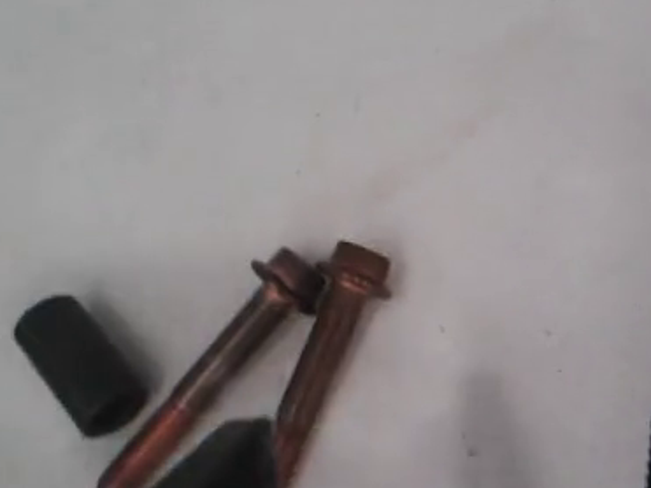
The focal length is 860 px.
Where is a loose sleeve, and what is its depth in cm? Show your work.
Location: (81, 364)
Edge pixels: (26, 310), (130, 420)
Size in the image = sqrt((130 - 26)^2 + (420 - 310)^2) = 151 px
True size ≈ 3.6 cm
Distance = focal length * true size / size in the image = 860 * 3.6 / 151 = 20.5 cm
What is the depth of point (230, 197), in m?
0.218
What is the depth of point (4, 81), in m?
0.239
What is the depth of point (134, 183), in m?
0.224
